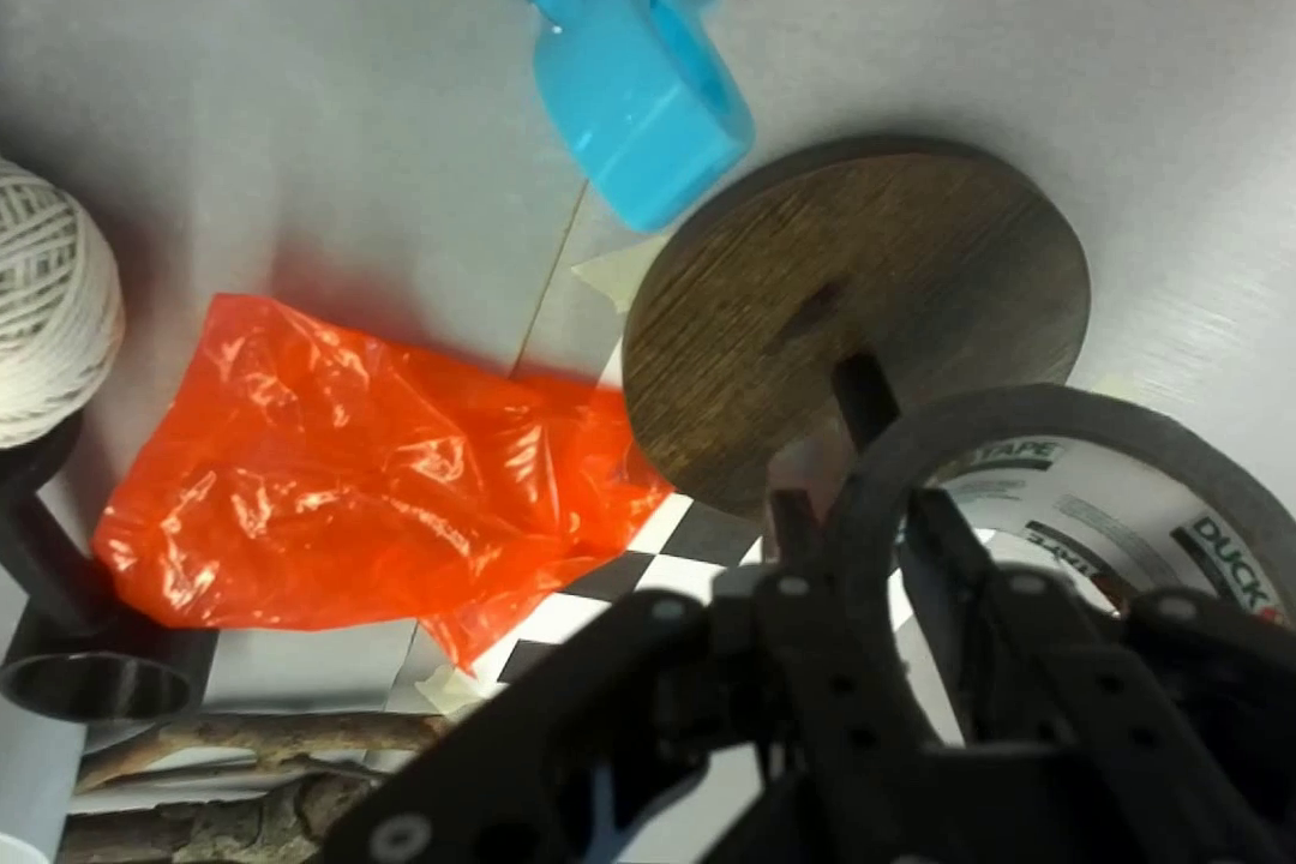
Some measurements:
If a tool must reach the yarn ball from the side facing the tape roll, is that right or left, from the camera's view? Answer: right
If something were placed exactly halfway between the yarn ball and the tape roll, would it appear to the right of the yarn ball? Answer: yes
